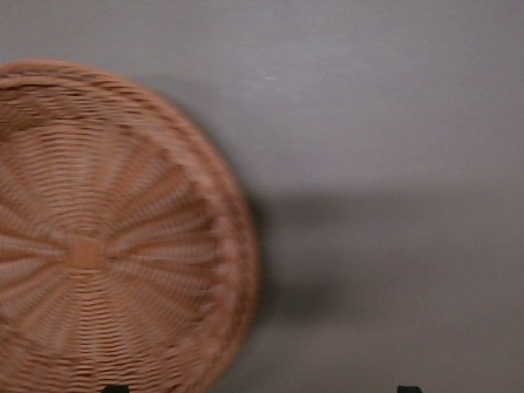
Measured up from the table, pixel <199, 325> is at 2.2 centimeters.
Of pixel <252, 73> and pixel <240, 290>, pixel <252, 73> is lower.
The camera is 38.4 centimeters above the table.
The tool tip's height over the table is 24.0 centimeters.
